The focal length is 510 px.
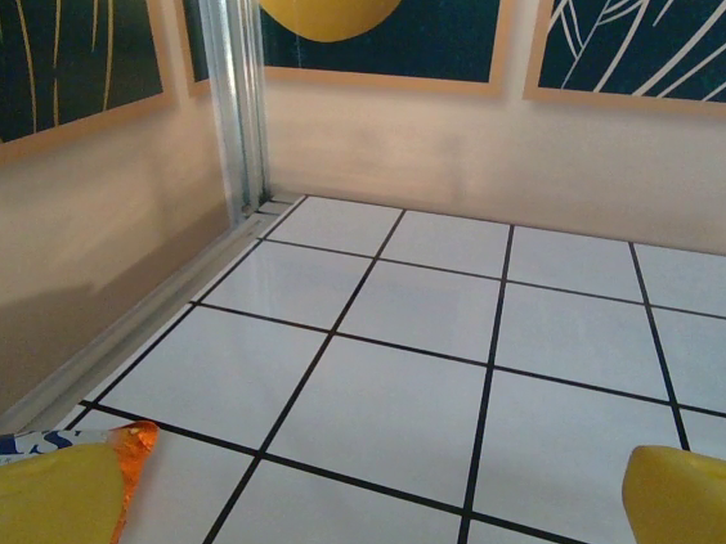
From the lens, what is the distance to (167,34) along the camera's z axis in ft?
1.359

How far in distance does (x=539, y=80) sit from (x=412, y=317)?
0.802ft

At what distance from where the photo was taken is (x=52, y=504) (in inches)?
2.92

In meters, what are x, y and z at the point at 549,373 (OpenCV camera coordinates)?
(0.108, 0.059, 0.294)

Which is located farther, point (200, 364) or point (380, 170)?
point (380, 170)

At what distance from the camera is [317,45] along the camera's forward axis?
1.566 ft

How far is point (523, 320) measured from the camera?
0.338 metres

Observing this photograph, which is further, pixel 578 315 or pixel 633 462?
pixel 578 315

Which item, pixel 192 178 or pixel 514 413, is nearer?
pixel 514 413

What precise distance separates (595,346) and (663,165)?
0.694 feet

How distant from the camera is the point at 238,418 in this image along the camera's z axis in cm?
26.0

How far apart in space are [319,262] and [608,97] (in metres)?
0.276

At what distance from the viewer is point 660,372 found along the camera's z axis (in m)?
0.296

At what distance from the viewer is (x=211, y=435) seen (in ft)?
0.823

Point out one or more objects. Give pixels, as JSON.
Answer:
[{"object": "snack packet", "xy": [124, 445]}]

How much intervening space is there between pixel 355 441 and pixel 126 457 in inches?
4.08

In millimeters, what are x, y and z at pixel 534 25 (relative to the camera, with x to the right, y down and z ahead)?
(140, -201, 418)

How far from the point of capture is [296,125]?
0.518 metres
